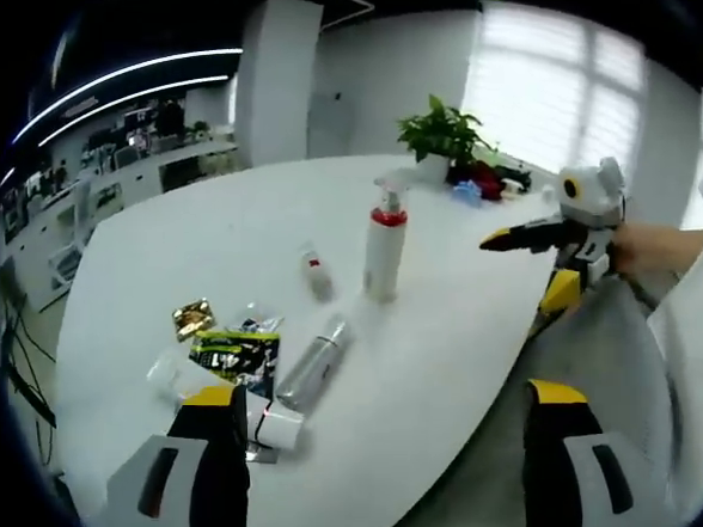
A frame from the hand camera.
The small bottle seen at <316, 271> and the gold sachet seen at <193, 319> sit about 19.8 centimetres from each other.
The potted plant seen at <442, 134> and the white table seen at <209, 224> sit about 90.9 centimetres from each other.
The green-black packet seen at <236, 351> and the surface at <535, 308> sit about 47.3 centimetres from each other.
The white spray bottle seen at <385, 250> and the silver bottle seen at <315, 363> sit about 16.1 centimetres from each other.
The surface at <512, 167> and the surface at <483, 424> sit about 159.4 centimetres from each other.
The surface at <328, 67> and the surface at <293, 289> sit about 359.9 centimetres from each other.
